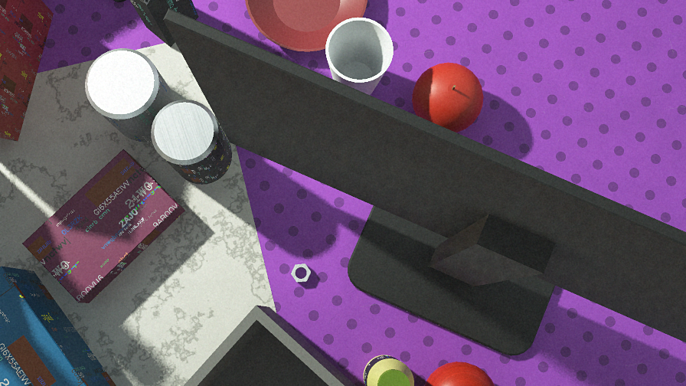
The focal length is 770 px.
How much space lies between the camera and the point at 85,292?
2.652ft

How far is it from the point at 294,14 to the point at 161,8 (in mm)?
165

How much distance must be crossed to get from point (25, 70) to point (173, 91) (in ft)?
0.53

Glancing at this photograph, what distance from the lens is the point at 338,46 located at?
2.721 ft

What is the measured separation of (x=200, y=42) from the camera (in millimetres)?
477

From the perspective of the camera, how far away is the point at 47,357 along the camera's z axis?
748 mm

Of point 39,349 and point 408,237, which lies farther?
point 408,237

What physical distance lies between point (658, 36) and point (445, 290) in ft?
1.30

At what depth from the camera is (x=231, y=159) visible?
86.9cm

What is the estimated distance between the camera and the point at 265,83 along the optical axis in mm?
506

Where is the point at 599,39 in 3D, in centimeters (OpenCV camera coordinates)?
(30.3, -18.1, 90.7)

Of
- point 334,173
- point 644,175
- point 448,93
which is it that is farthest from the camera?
point 644,175

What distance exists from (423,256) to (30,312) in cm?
41.0

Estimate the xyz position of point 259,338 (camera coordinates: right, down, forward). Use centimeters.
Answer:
(-9.1, 15.8, 84.0)

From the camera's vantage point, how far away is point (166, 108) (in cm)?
75.6

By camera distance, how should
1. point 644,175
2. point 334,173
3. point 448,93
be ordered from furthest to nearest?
1. point 644,175
2. point 448,93
3. point 334,173

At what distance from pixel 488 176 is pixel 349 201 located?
0.39 meters

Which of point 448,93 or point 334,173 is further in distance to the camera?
point 448,93

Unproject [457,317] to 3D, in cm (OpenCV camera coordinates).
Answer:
(12.5, 13.6, 84.3)

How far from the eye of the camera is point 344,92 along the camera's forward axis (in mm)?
459

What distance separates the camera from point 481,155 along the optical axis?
45.5 cm

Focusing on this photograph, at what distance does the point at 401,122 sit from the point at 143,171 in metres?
0.45
